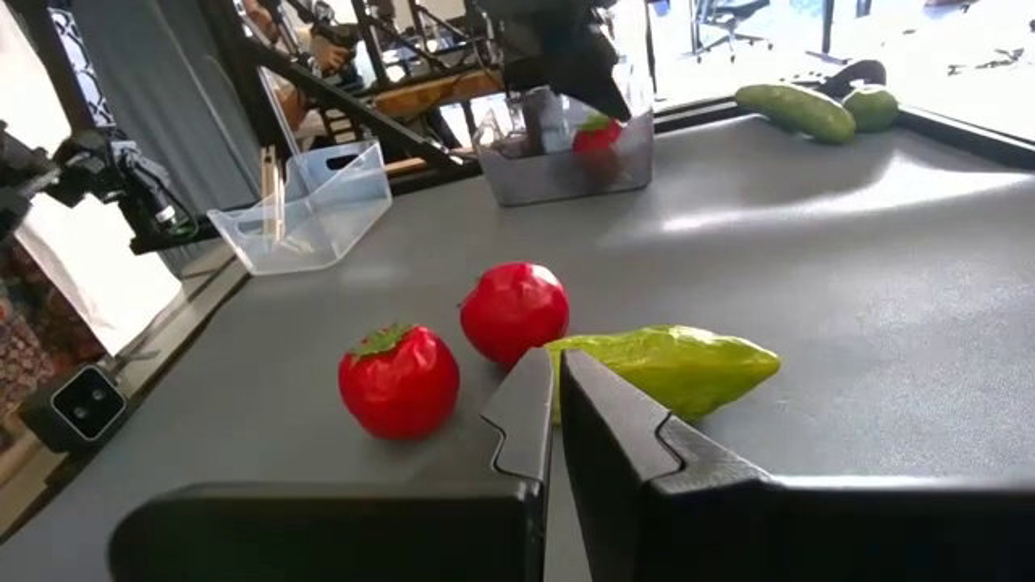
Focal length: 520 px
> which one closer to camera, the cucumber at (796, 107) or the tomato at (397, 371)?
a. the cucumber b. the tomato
b
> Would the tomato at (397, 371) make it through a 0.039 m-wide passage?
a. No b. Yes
a
